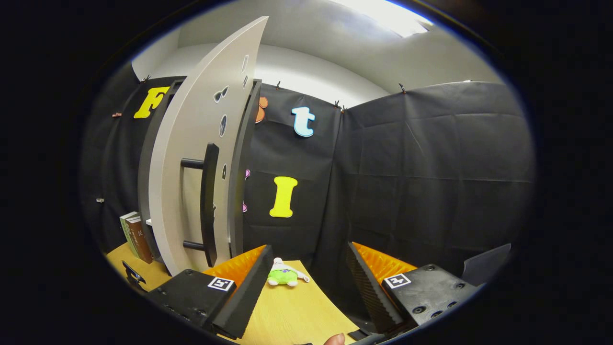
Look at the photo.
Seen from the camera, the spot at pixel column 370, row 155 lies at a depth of 93 centimetres.
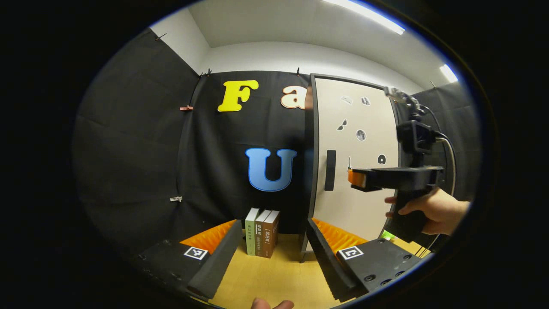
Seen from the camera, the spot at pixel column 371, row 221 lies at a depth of 39 centimetres.
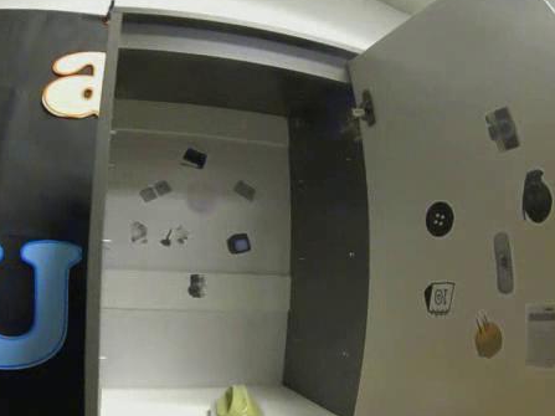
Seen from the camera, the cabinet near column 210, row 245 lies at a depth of 75 centimetres.
